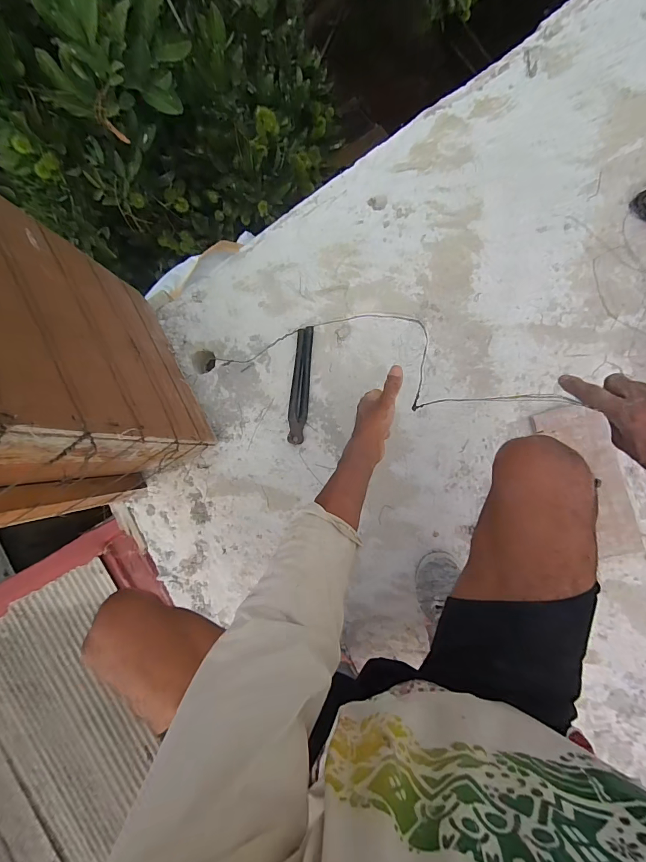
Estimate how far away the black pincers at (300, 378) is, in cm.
80.3
